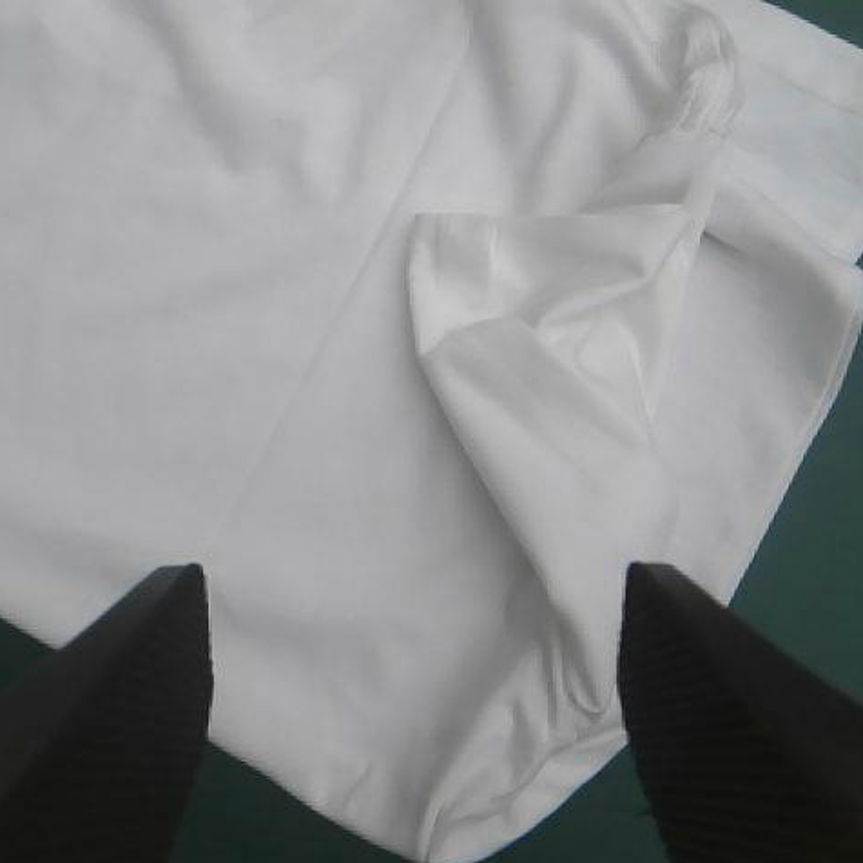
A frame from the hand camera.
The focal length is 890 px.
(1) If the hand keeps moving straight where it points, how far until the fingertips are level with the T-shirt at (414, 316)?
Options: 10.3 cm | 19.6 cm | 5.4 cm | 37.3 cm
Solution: 19.6 cm
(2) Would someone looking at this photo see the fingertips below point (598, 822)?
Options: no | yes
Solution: no
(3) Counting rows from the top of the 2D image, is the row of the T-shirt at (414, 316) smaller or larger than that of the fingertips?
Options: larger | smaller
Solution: smaller
